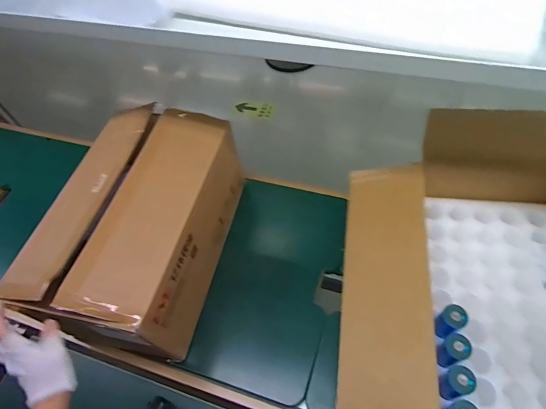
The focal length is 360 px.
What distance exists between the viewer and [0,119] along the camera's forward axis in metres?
1.330

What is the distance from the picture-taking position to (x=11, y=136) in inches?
58.34

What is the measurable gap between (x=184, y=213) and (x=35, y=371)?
0.323 m

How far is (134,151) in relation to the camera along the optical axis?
753mm

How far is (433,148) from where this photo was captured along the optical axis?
74.6 cm

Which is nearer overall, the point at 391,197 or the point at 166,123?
the point at 391,197

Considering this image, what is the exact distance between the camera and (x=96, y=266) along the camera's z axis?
630 millimetres

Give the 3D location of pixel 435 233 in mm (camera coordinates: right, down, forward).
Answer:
(341, 61, 747)

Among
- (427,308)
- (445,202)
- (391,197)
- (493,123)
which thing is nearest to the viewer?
(427,308)

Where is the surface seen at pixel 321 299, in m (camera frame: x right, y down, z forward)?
(0.110, 0.216, 0.816)

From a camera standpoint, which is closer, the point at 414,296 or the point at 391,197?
the point at 414,296

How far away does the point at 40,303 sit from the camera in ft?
1.884

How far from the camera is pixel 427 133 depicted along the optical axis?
0.746 metres

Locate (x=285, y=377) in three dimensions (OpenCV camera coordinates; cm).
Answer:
(3.0, 38.4, 80.4)

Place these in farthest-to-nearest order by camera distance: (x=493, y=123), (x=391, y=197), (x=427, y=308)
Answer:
1. (x=493, y=123)
2. (x=391, y=197)
3. (x=427, y=308)

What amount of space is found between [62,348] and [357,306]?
44.4 centimetres

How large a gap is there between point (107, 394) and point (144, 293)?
0.934 feet

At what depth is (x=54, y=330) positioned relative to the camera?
0.534 metres

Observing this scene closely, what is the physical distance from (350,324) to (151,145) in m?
0.527

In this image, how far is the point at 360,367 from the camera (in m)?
0.548

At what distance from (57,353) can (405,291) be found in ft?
1.712

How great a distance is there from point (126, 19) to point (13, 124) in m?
1.041

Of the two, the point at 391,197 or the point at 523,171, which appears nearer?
the point at 391,197
